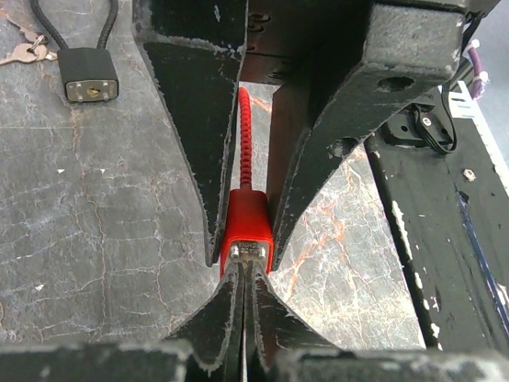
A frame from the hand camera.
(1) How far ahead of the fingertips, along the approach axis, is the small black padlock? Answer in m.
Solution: roughly 0.151 meters
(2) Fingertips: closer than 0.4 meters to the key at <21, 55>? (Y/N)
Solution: Y
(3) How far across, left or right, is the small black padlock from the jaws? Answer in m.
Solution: left by 0.100 meters
